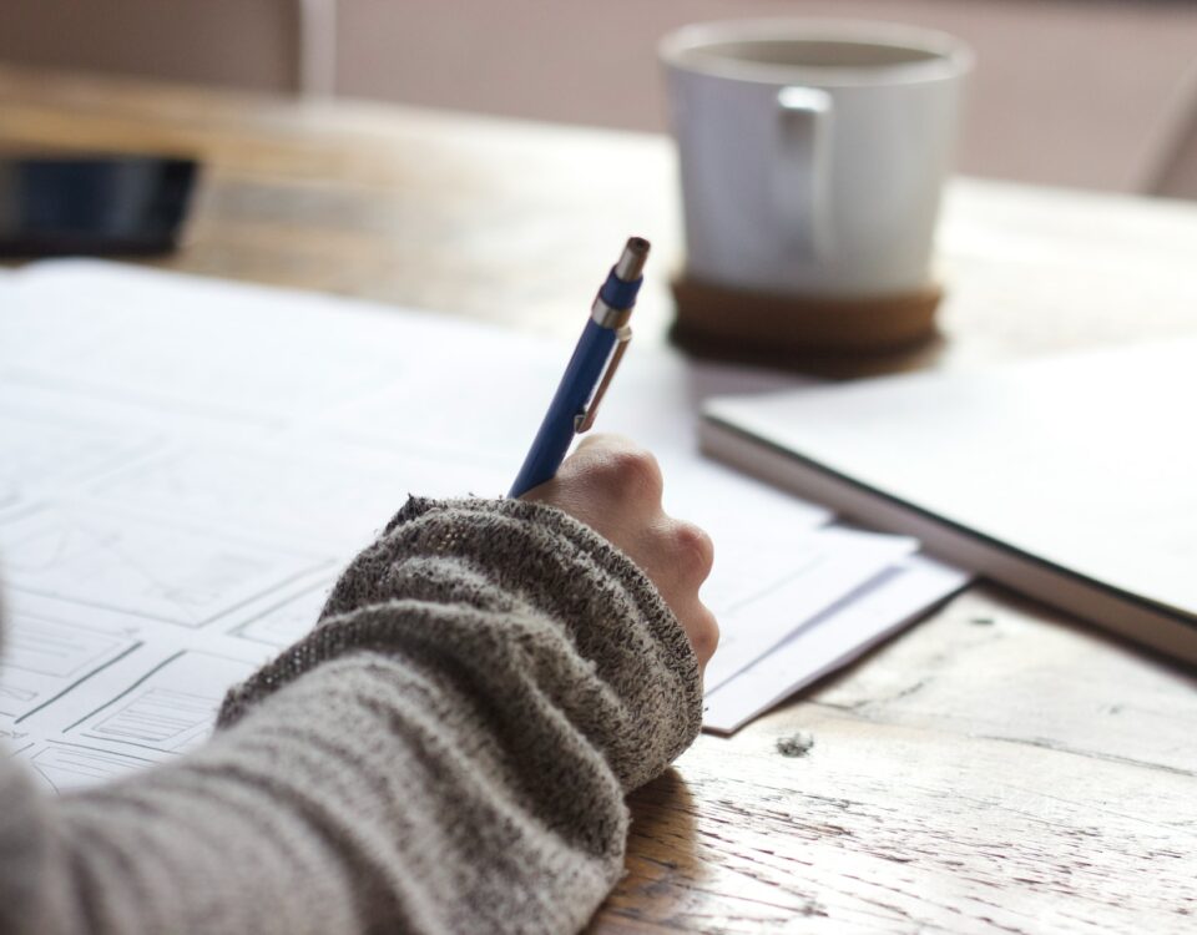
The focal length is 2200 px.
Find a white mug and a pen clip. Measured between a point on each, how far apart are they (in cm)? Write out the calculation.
White mug: at (812, 152), depth ≈ 69.4 cm
Pen clip: at (596, 399), depth ≈ 49.5 cm
Gap across the image ≈ 10.8 cm
Depth gap = 69.4 − 49.5 = 19.9 cm
Straight-line distance = √(gap across the image² + depth gap²) = √(10.8² + 19.9²) = 22.6 cm
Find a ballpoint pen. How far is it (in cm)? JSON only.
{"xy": [587, 369], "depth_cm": 49.3}
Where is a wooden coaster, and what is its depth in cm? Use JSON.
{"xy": [798, 321], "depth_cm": 72.7}
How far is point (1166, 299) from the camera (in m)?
0.793
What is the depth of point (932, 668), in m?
0.524
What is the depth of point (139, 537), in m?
0.571
